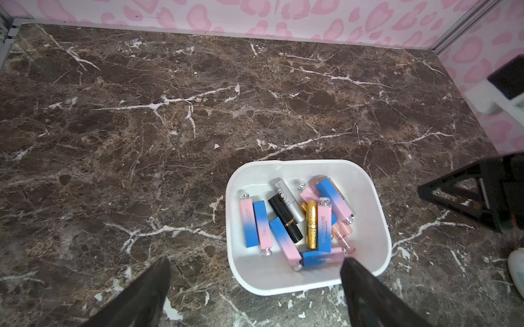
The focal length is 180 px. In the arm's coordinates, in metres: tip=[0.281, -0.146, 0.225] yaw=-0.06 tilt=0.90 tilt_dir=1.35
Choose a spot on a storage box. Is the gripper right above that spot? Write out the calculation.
Storage box: pixel (266, 275)
Going straight down, the gripper lands at: (232, 257)
Offset right in the image ≈ 0.057 m
Offset up in the image ≈ -0.026 m
Image right, in the arm's axes = (cos(yaw), sin(yaw)) = (cos(-0.06), sin(-0.06)) = (0.998, -0.060)
Image up, in the arm's axes = (-sin(yaw), cos(yaw)) = (0.060, 0.998)
Move = offset right × image right + offset up × image up = 0.057 × (0.998, -0.060) + (-0.026) × (0.060, 0.998) = (0.055, -0.029) m
Target = tip + move = (0.281, -0.146) + (0.055, -0.029) = (0.336, -0.175) m
Distance to move = √(0.055² + (-0.029)²) = 0.062 m
Lined up (within 0.02 m)? 0.062 ≥ 0.02, so no
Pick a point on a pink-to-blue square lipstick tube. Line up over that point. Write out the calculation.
Pink-to-blue square lipstick tube: pixel (246, 203)
Going straight down, the gripper lands at: (232, 257)
Offset right in the image ≈ 0.024 m
Offset up in the image ≈ 0.073 m
Image right, in the arm's axes = (cos(yaw), sin(yaw)) = (cos(-0.06), sin(-0.06)) = (0.998, -0.060)
Image up, in the arm's axes = (-sin(yaw), cos(yaw)) = (0.060, 0.998)
Move = offset right × image right + offset up × image up = 0.024 × (0.998, -0.060) + 0.073 × (0.060, 0.998) = (0.028, 0.071) m
Target = tip + move = (0.281, -0.146) + (0.028, 0.071) = (0.309, -0.075) m
Distance to move = √(0.028² + 0.071²) = 0.076 m
Lined up before moving (within 0.02 m)? 0.076 ≥ 0.02, so no
